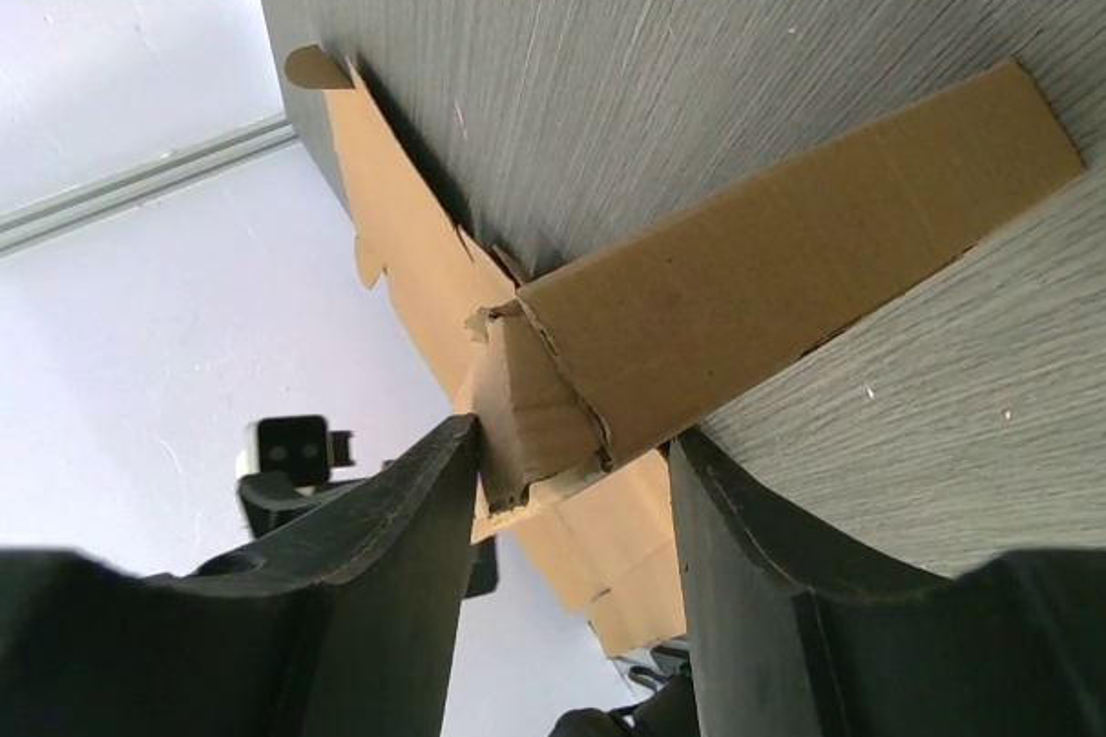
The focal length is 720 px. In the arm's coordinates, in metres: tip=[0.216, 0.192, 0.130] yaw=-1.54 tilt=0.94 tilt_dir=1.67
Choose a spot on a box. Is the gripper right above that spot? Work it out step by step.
Box: at (756, 274)
Going straight down, the gripper lands at: (936, 214)
Offset right in the image ≈ 0.009 m (as if seen from straight overhead; perspective puts the point's pixel left of the landing spot)
Offset up in the image ≈ 0.038 m (as if seen from straight overhead; perspective puts the point's pixel below the landing spot)
Image right, in the arm's axes = (cos(yaw), sin(yaw)) = (cos(-1.54), sin(-1.54)) = (0.031, -1.000)
Image up, in the arm's axes = (-sin(yaw), cos(yaw)) = (1.000, 0.031)
Move = offset right · image right + offset up · image up = 0.009 · (0.031, -1.000) + 0.038 · (1.000, 0.031) = (0.038, -0.008) m
Goal = tip + move = (0.216, 0.192) + (0.038, -0.008) = (0.254, 0.184) m
Distance to move = √(0.038² + (-0.008)²) = 0.039 m
Lined up (within 0.02 m)? 0.039 ≥ 0.02, so no
